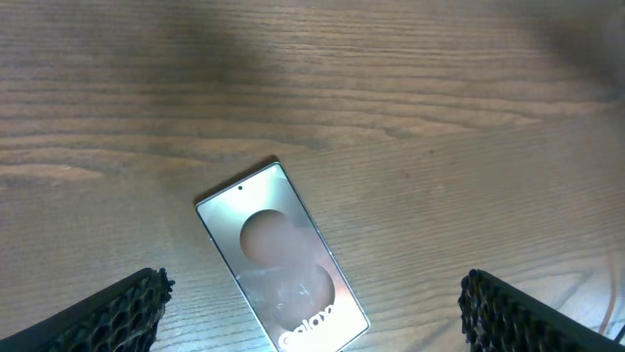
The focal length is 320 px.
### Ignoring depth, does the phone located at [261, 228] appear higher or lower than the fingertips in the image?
In the image, the phone located at [261, 228] appears higher than the fingertips.

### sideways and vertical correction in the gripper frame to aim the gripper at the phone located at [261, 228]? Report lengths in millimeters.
It's 43 mm left and 77 mm down.

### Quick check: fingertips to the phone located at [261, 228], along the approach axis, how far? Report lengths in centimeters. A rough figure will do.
Looks like 14 cm.

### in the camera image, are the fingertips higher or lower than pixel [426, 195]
The fingertips are lower in the camera image.

